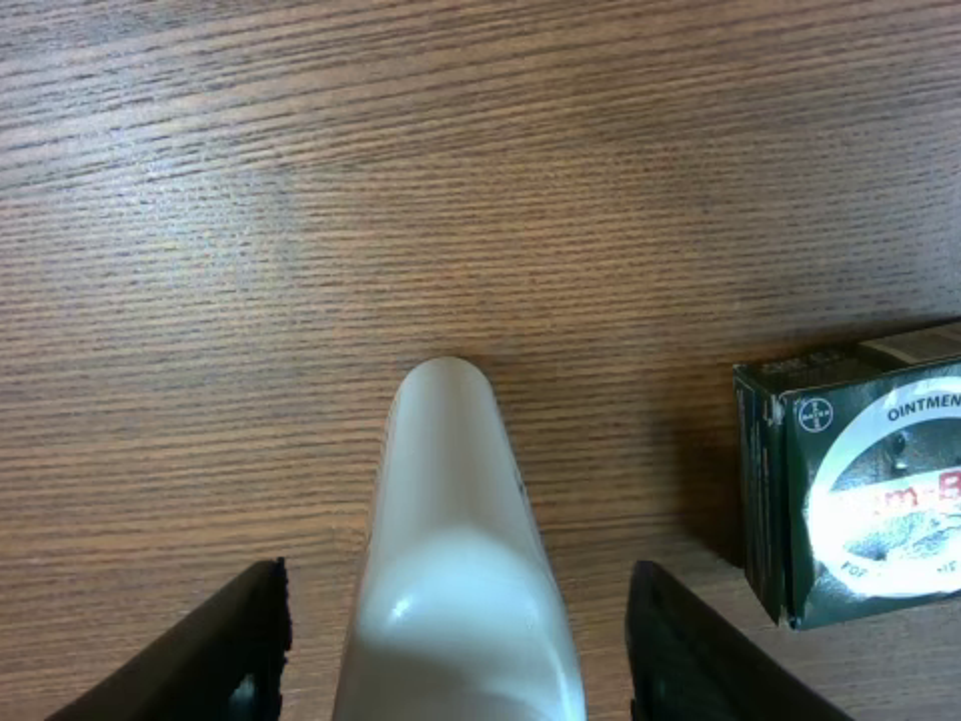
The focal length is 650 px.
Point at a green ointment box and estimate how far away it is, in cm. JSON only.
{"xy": [897, 421], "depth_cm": 14.3}
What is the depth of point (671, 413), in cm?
17.2
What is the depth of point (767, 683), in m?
0.060
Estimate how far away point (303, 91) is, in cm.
15.2
